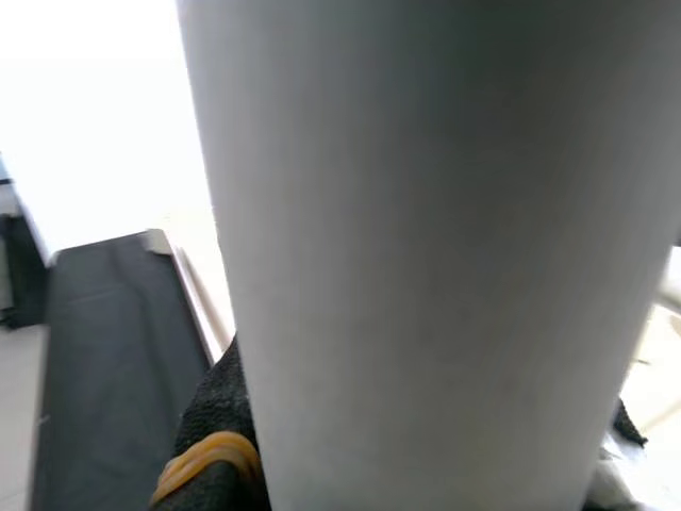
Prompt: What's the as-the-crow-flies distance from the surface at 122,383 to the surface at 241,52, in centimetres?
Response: 32.7

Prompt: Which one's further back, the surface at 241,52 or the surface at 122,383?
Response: surface at 122,383

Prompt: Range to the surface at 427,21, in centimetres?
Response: 4.0

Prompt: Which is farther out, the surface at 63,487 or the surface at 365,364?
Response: surface at 63,487

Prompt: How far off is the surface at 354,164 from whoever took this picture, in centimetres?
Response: 4.4

